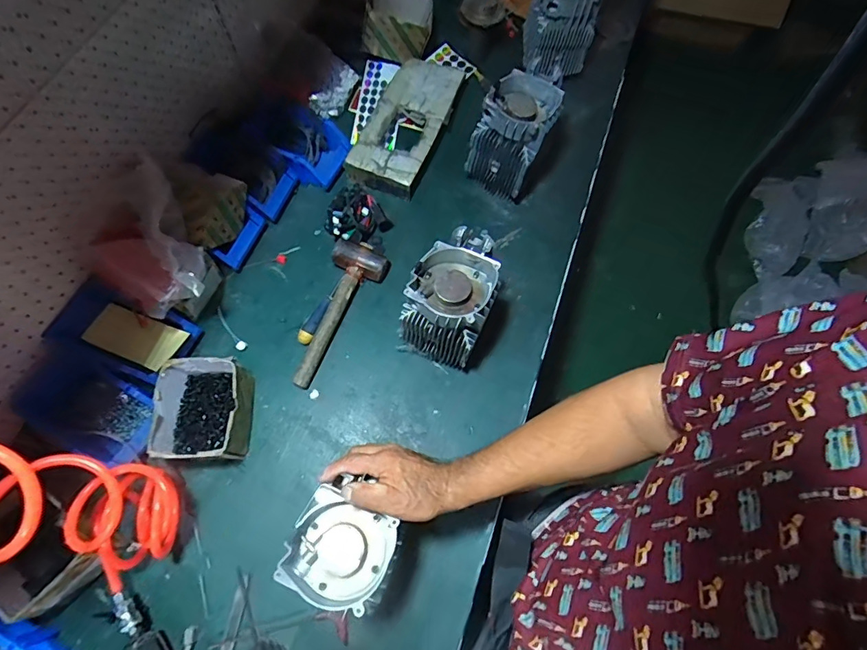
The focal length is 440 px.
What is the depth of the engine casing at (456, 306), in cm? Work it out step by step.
Edges: (484, 230), (430, 359)
Real size ≈ 22.6 cm
Size in pixels = √((484 − 430)² + (359 − 230)²) = 140 px
Depth = focal length × real size / size in pixels = 440 × 22.6 / 140 = 71.0 cm
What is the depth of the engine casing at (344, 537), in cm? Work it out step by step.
Edges: (352, 476), (301, 597)
Real size ≈ 14.9 cm
Size in pixels = √((352 − 301)² + (597 − 476)²) = 131 px
Depth = focal length × real size / size in pixels = 440 × 14.9 / 131 = 50.0 cm
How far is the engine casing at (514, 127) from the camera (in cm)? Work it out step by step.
Edges: (543, 77), (485, 188)
Real size ≈ 23.8 cm
Size in pixels = √((543 − 485)² + (188 − 77)²) = 125 px
Depth = focal length × real size / size in pixels = 440 × 23.8 / 125 = 83.8 cm
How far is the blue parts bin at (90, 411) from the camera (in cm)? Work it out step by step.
Edges: (16, 388), (146, 447)
Real size ≈ 22.2 cm
Size in pixels = √((146 − 16)² + (447 − 388)²) = 143 px
Depth = focal length × real size / size in pixels = 440 × 22.2 / 143 = 68.3 cm
